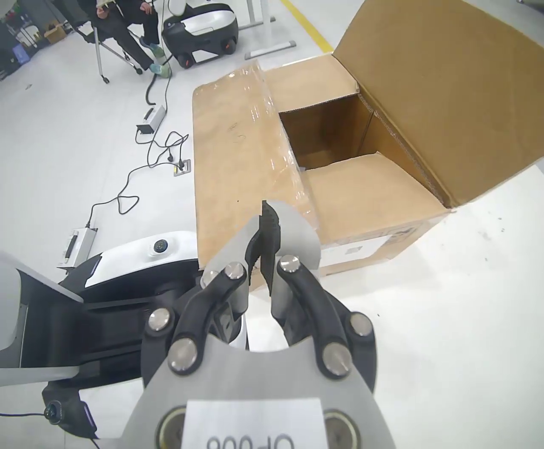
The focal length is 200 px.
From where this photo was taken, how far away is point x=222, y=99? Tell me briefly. Point x=222, y=99 is at a depth of 295mm.
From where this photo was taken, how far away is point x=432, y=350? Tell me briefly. Point x=432, y=350 is at a depth of 252mm.
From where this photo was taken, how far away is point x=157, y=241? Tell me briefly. Point x=157, y=241 is at a depth of 692mm.
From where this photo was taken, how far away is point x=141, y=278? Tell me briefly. Point x=141, y=278 is at a depth of 683mm.
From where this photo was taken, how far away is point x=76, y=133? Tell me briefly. Point x=76, y=133 is at a depth of 1760mm.
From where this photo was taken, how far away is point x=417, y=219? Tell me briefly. Point x=417, y=219 is at a depth of 173mm.
